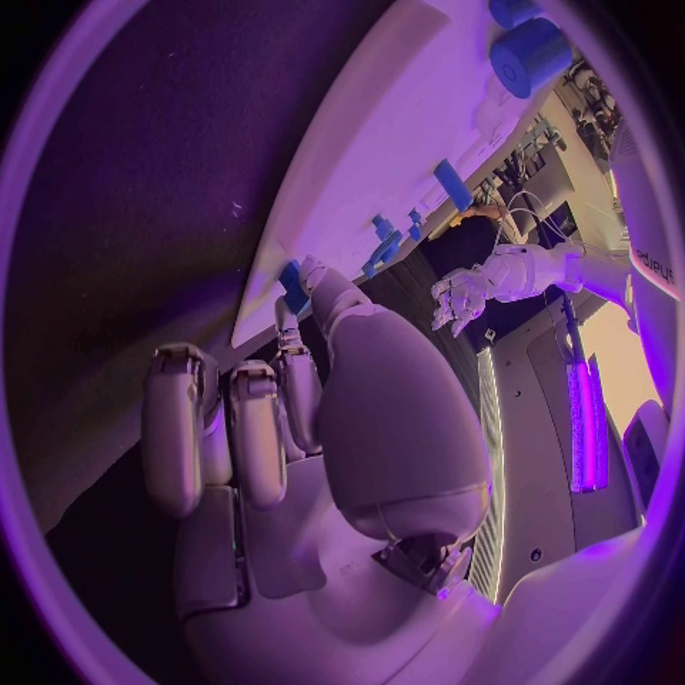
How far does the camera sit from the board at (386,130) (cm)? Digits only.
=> 5.7
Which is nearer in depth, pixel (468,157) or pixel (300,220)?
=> pixel (300,220)
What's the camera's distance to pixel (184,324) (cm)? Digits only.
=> 9.3
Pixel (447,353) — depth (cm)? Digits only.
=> 165.3
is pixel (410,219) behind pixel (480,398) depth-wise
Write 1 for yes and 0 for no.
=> 0
